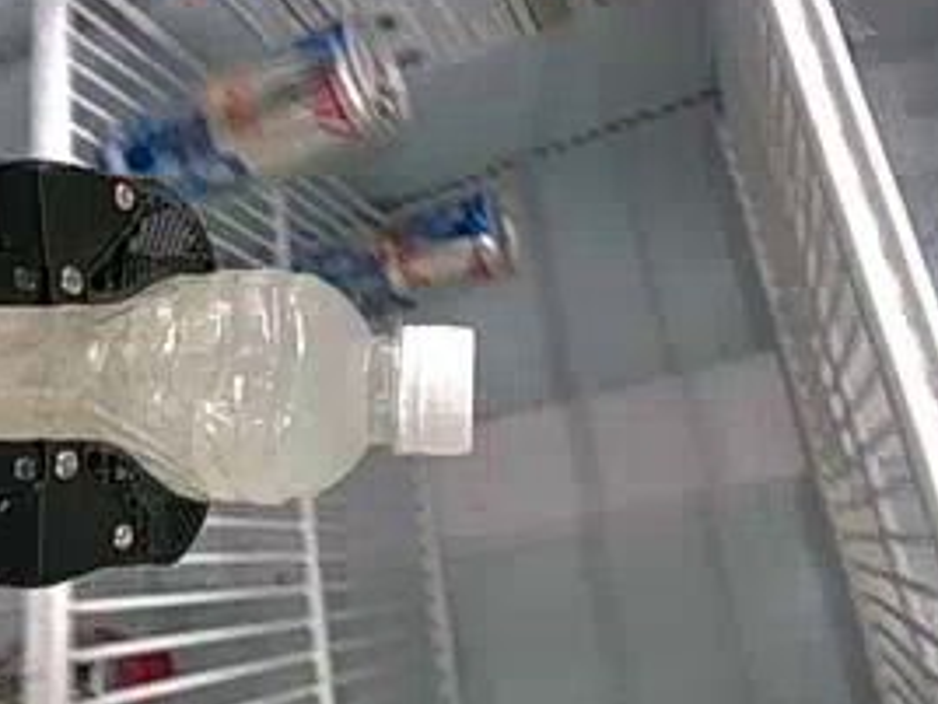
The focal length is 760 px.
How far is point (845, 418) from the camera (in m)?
0.33
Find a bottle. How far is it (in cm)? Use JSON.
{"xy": [229, 376], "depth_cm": 14.7}
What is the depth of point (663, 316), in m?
0.56
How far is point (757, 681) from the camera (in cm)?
49.1
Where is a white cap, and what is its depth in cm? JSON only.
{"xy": [435, 348], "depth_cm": 16.2}
